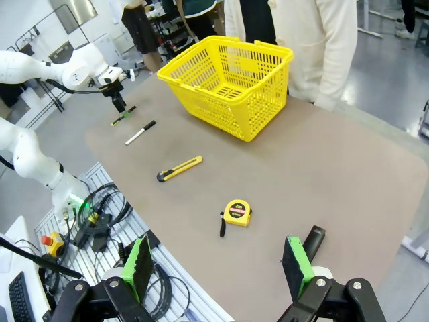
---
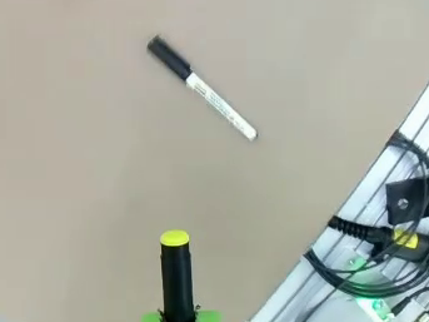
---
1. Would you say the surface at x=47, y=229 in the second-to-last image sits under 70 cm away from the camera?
no
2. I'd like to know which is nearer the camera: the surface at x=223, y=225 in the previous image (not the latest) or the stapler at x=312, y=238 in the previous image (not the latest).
That's the stapler at x=312, y=238 in the previous image (not the latest).
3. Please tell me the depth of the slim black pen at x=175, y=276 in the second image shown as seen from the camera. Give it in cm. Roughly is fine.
Depth: 13 cm.
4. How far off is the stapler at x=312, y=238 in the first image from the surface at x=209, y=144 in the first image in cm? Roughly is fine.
Roughly 41 cm in a straight line.
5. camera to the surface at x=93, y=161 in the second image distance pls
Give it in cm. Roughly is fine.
The depth is 44 cm.
